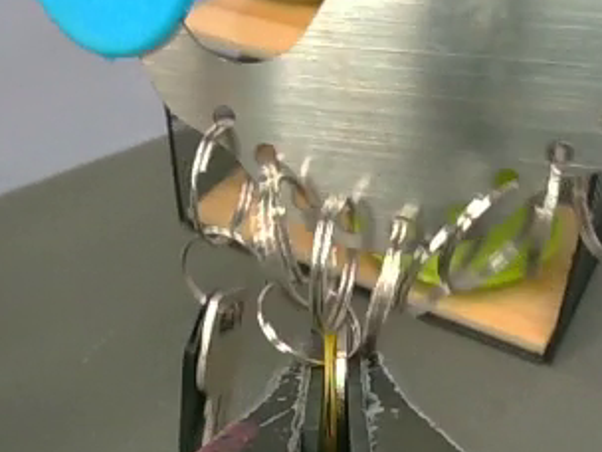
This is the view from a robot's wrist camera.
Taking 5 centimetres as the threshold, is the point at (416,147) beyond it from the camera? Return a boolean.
true
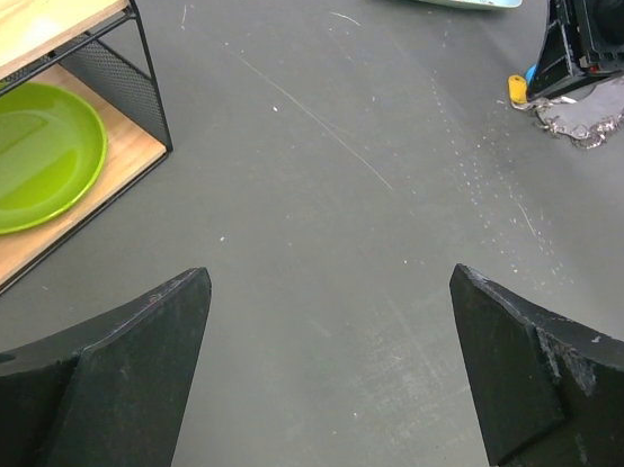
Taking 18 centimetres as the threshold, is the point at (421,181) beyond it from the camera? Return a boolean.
true
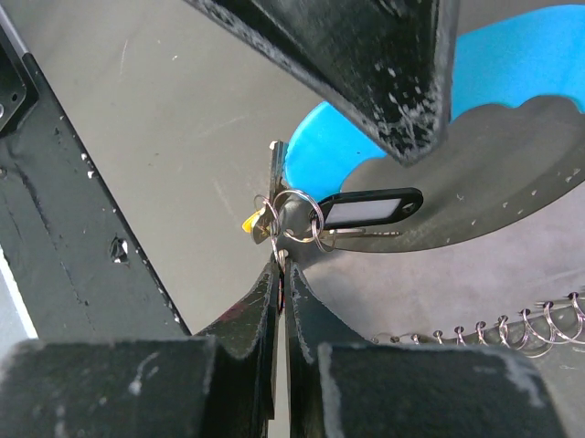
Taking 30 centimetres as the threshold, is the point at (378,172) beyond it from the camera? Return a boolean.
false
